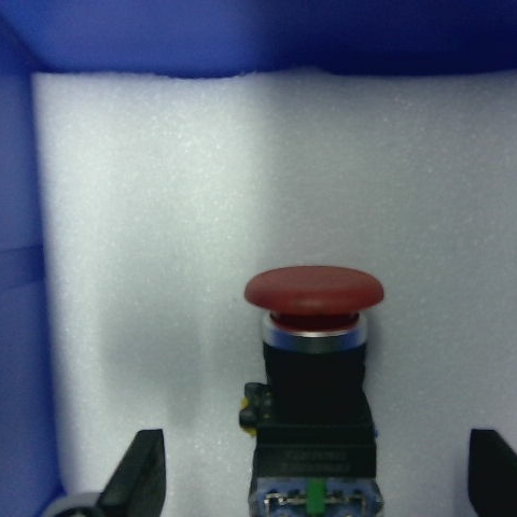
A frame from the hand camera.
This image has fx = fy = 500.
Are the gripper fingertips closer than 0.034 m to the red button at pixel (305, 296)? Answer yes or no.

no

